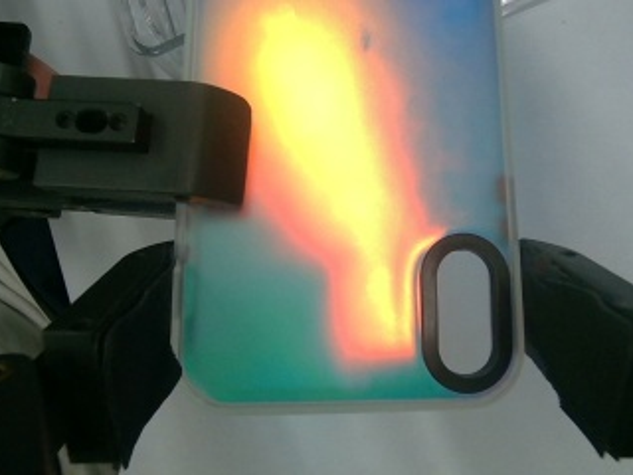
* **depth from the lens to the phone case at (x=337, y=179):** 8.2 centimetres
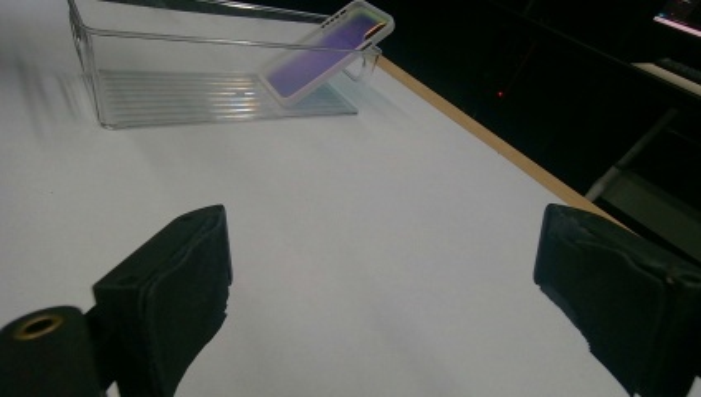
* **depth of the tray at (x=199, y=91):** 34.1 centimetres
